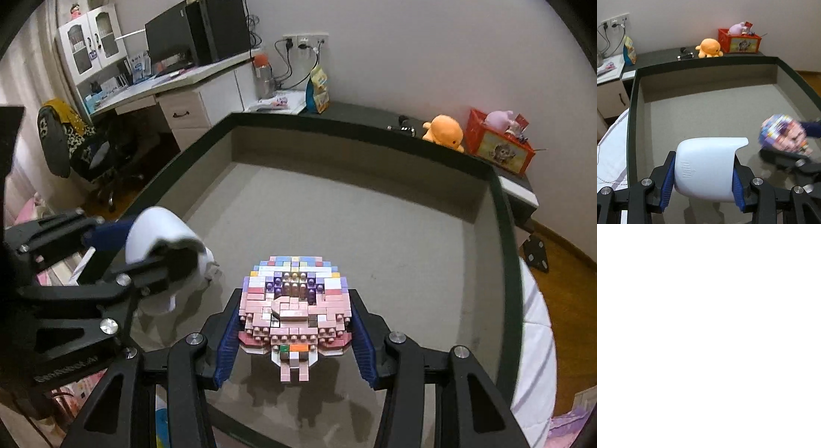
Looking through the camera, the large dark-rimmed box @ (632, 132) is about 13.8 cm away.
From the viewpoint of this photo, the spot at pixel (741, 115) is 22.6 cm away.
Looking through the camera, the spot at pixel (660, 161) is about 16.3 cm away.
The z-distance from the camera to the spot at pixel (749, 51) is 111.1 cm.
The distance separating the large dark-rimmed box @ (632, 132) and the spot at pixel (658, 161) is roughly 5.1 cm.
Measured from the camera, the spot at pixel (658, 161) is 16.3 cm away.
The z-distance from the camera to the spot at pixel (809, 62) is 171.3 cm.
